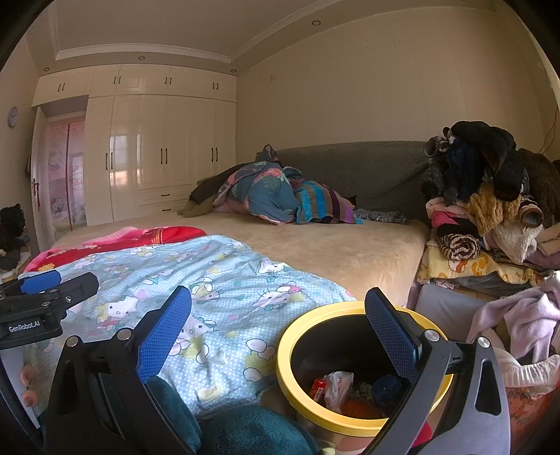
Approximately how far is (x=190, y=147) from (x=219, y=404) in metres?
3.178

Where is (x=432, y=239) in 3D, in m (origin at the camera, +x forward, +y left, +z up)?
(0.915, -0.802, -0.048)

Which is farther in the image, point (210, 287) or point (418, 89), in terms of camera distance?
point (418, 89)

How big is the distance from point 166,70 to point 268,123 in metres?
1.830

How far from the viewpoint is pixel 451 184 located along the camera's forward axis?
734mm

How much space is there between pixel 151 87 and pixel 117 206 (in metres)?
1.728

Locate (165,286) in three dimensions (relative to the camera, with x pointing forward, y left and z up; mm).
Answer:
(468, 281, -140)

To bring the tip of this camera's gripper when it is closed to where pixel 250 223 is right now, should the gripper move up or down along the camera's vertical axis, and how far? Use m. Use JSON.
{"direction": "up", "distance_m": 0.078}

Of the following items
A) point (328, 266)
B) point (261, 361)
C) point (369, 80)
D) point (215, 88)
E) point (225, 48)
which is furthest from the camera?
point (215, 88)

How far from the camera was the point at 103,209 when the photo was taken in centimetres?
207.9

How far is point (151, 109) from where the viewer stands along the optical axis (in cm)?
224.0

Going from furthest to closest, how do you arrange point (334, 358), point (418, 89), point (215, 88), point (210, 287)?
point (215, 88) > point (418, 89) > point (210, 287) > point (334, 358)

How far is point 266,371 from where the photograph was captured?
277 mm

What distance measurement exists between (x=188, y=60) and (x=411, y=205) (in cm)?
335.7

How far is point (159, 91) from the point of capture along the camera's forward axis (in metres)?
2.220

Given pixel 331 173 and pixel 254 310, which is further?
pixel 331 173

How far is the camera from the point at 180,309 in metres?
0.102

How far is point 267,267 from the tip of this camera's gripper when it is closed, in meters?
0.439

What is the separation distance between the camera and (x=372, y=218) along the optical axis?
1.376 metres

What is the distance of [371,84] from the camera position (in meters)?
1.563

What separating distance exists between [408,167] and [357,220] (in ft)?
2.031

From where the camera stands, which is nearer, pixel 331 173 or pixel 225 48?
pixel 331 173

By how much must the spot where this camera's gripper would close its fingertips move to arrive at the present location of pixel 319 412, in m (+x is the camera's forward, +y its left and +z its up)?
(0.034, -0.043, -0.157)

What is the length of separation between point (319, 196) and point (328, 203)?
0.250 ft

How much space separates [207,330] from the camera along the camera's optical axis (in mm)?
310

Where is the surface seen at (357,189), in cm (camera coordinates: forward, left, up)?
(164.2, -63.6, 32.5)

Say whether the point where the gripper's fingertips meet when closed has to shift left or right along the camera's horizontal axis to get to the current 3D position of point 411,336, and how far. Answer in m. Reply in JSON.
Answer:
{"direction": "right", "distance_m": 0.055}
